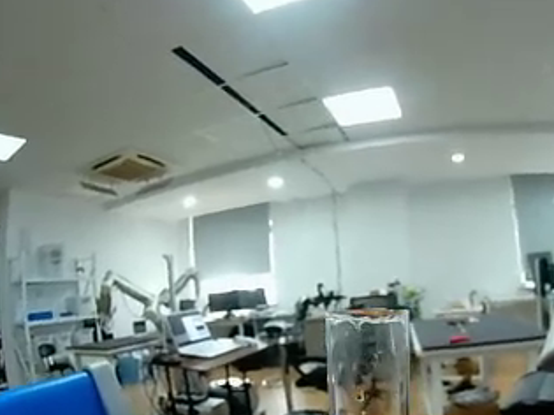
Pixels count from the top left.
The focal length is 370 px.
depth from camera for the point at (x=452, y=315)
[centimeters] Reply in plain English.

The point at (x=452, y=315) sits 276.5 centimeters from the camera.

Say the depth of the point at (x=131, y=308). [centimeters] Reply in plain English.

The camera is separated from the point at (x=131, y=308) by 491.4 centimeters.

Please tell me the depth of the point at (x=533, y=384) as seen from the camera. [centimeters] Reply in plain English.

Seen from the camera, the point at (x=533, y=384) lies at a depth of 15.4 centimeters.

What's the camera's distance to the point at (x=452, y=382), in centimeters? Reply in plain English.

The range from the camera to the point at (x=452, y=382) is 286.0 centimeters.

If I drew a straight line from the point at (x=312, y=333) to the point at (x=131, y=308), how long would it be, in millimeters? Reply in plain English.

The distance from the point at (x=312, y=333) to the point at (x=131, y=308) is 2707 millimeters.

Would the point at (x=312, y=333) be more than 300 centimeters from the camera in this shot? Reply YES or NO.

YES

